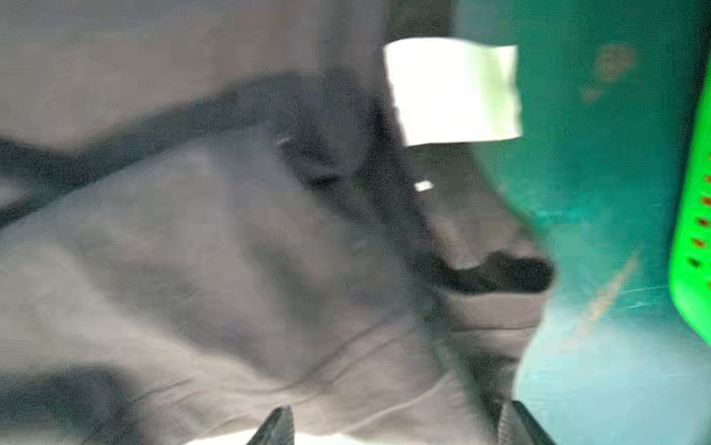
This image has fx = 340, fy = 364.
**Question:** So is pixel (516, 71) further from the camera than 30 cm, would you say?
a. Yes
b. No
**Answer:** b.

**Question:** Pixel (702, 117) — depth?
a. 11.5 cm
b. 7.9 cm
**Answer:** a.

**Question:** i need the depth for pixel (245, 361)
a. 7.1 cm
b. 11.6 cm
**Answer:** b.

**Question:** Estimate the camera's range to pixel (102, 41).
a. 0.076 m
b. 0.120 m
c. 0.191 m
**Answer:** b.

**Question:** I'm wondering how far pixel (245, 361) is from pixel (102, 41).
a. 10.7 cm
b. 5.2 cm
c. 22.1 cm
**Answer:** a.

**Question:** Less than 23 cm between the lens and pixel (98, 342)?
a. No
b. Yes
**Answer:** b.

